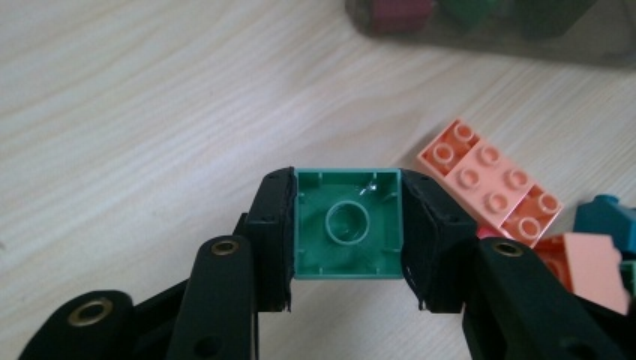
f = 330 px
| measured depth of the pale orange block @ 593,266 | 5.0 in |
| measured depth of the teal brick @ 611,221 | 5.7 in |
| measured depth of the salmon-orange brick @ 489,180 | 5.9 in |
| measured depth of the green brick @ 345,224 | 4.0 in |
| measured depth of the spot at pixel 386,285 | 6.0 in |
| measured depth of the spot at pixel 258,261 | 3.0 in |
